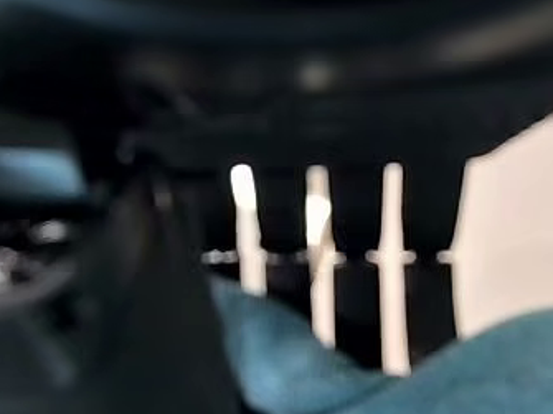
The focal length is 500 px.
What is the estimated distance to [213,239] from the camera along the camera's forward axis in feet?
0.383

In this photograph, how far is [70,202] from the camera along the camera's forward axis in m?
0.066

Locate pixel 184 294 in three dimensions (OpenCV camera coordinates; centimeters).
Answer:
(-1.3, 1.3, 7.3)

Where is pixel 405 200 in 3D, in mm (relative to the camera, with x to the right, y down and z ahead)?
(28, -1, 105)

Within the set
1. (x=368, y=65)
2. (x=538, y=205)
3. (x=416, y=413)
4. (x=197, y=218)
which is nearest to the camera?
(x=368, y=65)

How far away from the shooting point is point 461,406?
0.084 meters

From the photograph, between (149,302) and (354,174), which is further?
(354,174)

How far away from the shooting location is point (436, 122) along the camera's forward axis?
0.068 metres

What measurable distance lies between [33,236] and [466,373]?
0.073 m

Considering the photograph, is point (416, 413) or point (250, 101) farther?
point (416, 413)

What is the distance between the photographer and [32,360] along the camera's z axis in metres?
0.062

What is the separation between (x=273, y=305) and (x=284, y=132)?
53mm

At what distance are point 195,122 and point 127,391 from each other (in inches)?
1.48

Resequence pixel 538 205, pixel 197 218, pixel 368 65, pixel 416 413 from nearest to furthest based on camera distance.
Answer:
pixel 368 65, pixel 416 413, pixel 197 218, pixel 538 205

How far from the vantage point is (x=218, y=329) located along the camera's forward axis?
0.268 feet

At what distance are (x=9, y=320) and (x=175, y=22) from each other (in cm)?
3.7

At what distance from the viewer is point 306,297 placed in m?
0.121

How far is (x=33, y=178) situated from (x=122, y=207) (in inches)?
0.45

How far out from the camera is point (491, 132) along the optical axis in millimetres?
71

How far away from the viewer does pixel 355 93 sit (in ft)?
0.207

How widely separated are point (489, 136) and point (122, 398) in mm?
64

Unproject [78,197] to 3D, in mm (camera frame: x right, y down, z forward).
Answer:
(-24, -1, 65)

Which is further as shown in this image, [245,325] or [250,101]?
[245,325]
